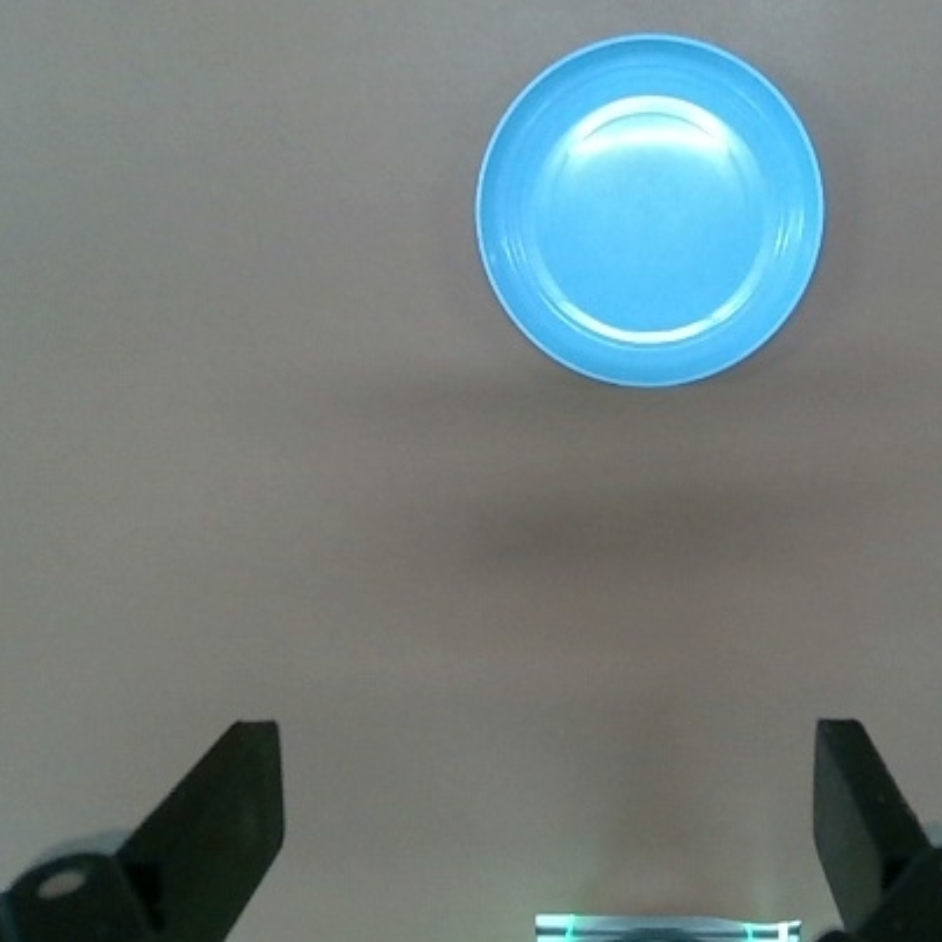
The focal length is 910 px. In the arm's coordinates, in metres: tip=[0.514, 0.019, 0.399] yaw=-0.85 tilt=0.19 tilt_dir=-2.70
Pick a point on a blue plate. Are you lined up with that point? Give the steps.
Blue plate: at (650, 190)
Spot straight below the gripper: (625, 322)
Offset right in the picture: about 0.015 m
Offset up in the picture: about 0.077 m
Picture right, in the arm's axes = (cos(yaw), sin(yaw)) = (cos(-0.85), sin(-0.85)) = (0.660, -0.751)
Picture up, in the arm's axes = (-sin(yaw), cos(yaw)) = (0.751, 0.660)
Move = offset right * picture right + offset up * picture up = 0.015 * (0.660, -0.751) + 0.077 * (0.751, 0.660) = (0.068, 0.040) m
Goal = tip + move = (0.514, 0.019) + (0.068, 0.040) = (0.582, 0.059) m
Length of the move = sqrt(0.068^2 + 0.040^2) = 0.079 m
Lined up (within 0.02 m)? 0.079 >= 0.02, so no
